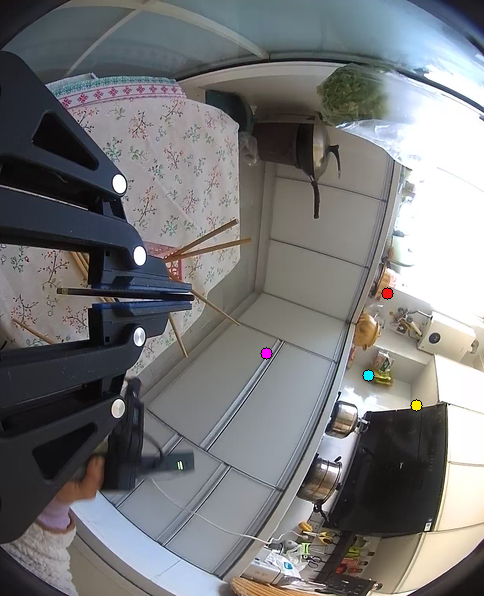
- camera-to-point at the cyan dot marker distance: 157 centimetres
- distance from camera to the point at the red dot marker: 163 centimetres
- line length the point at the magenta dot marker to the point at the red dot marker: 122 centimetres
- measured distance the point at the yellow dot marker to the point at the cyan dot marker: 52 centimetres
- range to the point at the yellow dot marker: 125 centimetres
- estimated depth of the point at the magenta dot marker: 116 centimetres
